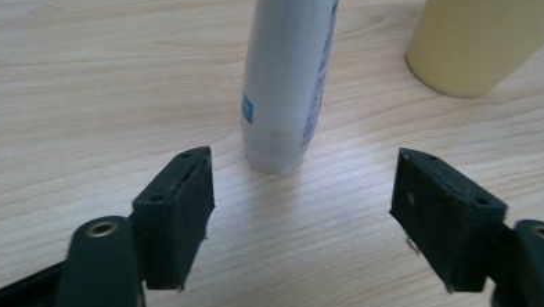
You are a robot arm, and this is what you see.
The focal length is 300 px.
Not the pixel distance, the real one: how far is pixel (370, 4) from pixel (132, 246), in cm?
28.4

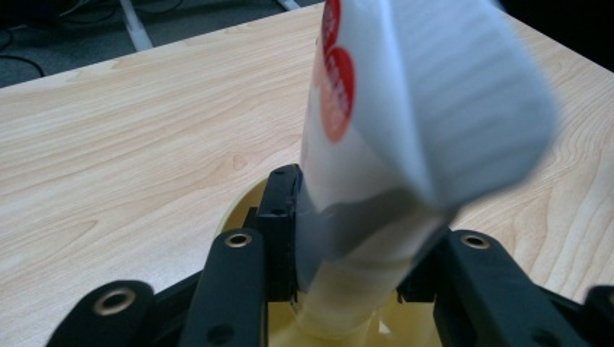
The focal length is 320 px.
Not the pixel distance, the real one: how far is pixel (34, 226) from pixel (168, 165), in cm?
9.2

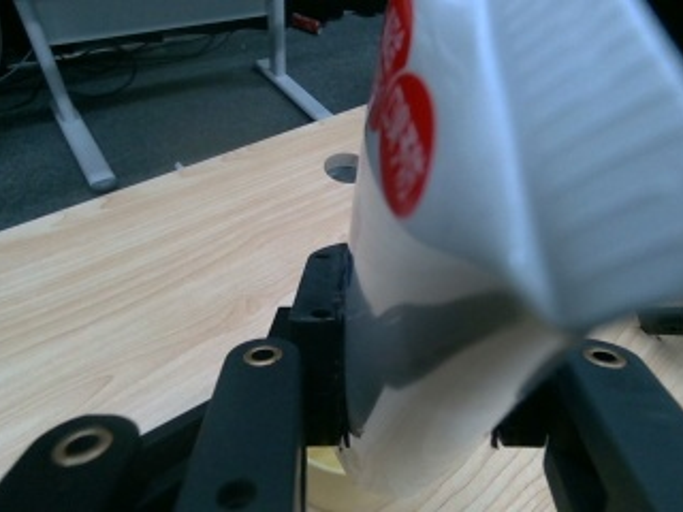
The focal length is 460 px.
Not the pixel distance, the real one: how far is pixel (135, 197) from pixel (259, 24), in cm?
166.3

